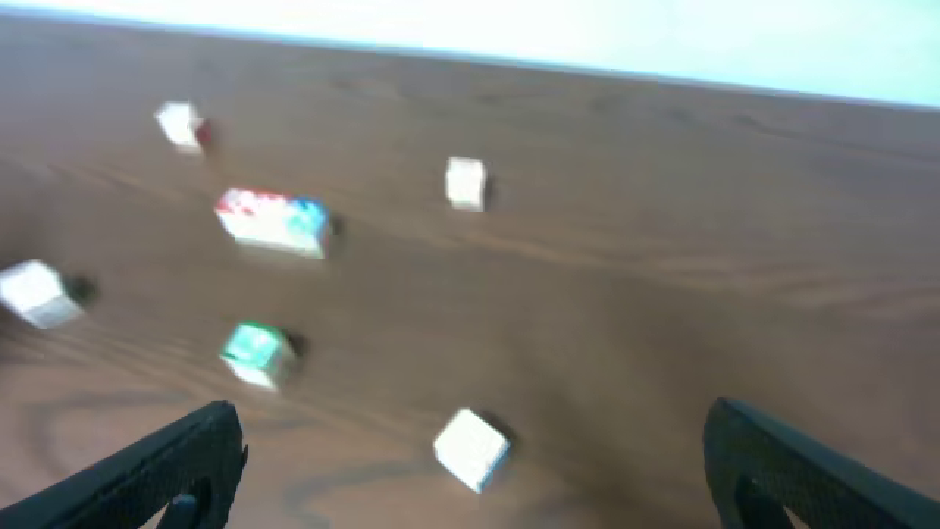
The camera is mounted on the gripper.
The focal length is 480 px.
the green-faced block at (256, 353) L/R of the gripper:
Left
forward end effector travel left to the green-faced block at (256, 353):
7.6in
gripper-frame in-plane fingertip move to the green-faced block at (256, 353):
Left 5.6in / down 4.6in
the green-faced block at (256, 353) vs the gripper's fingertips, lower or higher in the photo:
Higher
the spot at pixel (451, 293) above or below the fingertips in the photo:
Above
